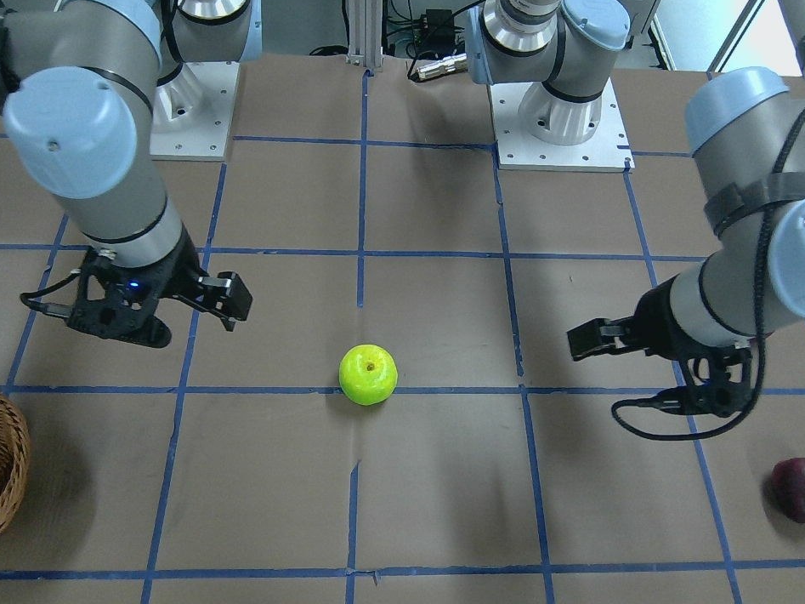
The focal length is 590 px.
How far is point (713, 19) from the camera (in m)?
2.60
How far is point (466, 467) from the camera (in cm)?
80.2
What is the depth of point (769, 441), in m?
0.84
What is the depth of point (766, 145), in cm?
42.2
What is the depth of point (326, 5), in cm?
232.9
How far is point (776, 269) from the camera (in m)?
0.40
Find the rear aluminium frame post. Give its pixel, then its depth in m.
(365, 49), 1.161 m
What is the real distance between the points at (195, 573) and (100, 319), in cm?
39.1
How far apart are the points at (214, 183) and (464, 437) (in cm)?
61.1
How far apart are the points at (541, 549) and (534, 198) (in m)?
0.58
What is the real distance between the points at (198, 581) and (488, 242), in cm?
64.7
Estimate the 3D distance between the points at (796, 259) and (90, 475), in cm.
81.3
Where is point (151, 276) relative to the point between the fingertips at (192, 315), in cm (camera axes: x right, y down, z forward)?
2.6, -3.7, -16.8
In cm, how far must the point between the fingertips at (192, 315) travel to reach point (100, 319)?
18.0
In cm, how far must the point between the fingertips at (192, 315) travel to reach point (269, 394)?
20.8
